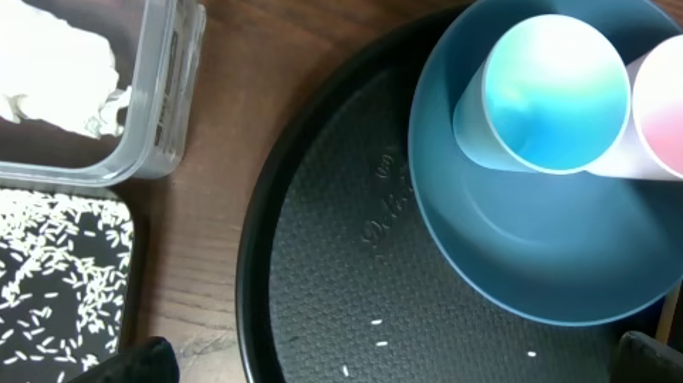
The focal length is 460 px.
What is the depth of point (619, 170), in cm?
27.2
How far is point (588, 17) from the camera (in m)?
0.283
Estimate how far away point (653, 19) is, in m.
0.278
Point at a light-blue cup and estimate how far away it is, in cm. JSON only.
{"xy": [544, 104], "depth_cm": 26.6}
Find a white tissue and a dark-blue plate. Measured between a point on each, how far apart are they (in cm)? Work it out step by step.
White tissue: at (48, 74), depth ≈ 23.4 cm
Dark-blue plate: at (572, 246), depth ≈ 30.4 cm
Difference across the image ≈ 31.0 cm
Depth difference = 30.4 − 23.4 = 7.0 cm
Straight-line distance = √(difference across the image² + depth difference²) = √(31.0² + 7.0²) = 31.8 cm
